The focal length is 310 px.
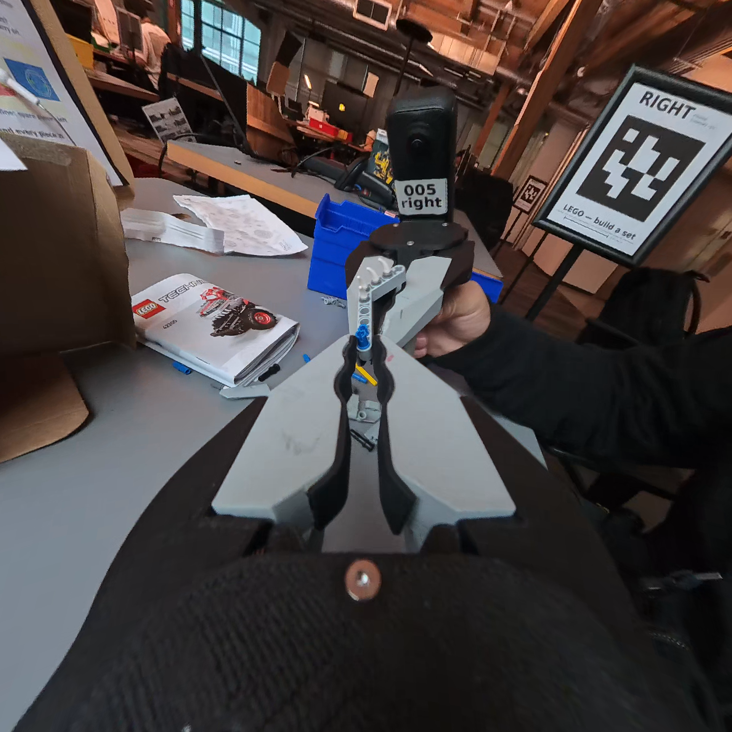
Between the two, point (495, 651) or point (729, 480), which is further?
point (729, 480)

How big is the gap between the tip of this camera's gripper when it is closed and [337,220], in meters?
0.498

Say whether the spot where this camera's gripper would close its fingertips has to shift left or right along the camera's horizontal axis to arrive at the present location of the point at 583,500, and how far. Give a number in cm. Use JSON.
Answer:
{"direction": "right", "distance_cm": 31.3}

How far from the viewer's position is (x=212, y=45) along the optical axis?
4971mm

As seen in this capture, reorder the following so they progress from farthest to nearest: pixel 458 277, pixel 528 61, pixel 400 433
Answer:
pixel 528 61
pixel 458 277
pixel 400 433

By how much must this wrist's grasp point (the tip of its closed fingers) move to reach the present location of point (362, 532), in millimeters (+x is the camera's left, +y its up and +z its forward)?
(2, -122, 45)

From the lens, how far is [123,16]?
10.698 feet

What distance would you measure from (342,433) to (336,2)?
287.02 inches

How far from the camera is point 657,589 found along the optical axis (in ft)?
0.834

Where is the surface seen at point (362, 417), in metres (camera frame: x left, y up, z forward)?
(0.003, -0.046, 0.275)

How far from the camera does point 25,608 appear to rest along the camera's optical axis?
127 mm

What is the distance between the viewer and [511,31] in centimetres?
465.4

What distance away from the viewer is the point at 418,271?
7.87 inches

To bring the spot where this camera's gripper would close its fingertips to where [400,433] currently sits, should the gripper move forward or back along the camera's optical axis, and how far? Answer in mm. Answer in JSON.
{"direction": "back", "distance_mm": 70}

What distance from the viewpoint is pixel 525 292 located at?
12.739 ft

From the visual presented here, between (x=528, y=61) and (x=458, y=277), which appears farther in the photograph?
(x=528, y=61)

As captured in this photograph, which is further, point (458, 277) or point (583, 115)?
point (583, 115)

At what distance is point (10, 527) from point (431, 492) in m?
0.204

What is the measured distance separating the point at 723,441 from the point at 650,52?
19.394 ft

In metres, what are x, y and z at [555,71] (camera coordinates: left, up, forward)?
(-1.713, 2.657, 2.774)

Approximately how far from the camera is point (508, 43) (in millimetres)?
4773

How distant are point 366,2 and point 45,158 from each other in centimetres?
692.1

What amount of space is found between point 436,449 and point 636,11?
241.16 inches

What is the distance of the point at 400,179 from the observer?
0.754ft

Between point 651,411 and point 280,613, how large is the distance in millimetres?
422

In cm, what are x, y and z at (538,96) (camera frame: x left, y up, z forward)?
(-162.2, 253.9, 289.5)

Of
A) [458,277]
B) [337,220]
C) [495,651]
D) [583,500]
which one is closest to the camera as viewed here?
[495,651]
